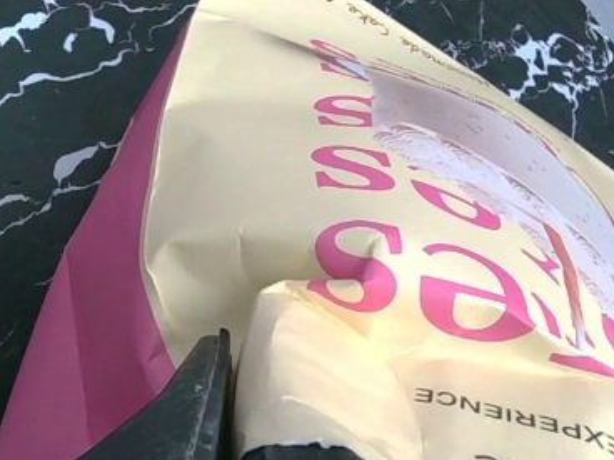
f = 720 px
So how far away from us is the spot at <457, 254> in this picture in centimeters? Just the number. 14.3
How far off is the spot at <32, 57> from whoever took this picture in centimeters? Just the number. 33.4
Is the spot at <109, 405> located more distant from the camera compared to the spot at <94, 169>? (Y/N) N
